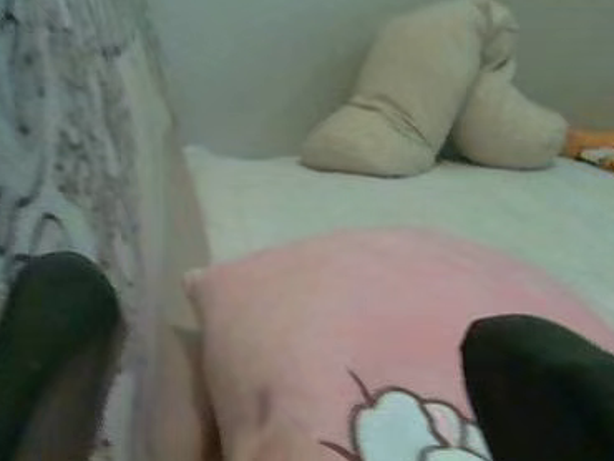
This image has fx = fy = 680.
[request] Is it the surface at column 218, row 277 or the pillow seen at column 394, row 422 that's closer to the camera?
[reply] pillow seen at column 394, row 422
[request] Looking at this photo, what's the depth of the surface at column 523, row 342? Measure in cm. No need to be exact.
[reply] 9
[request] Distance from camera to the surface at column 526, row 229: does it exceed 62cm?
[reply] yes
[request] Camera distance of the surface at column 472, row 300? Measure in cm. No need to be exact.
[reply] 36
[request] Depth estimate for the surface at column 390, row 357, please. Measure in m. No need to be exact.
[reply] 0.29
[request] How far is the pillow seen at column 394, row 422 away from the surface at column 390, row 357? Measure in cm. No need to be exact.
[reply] 4
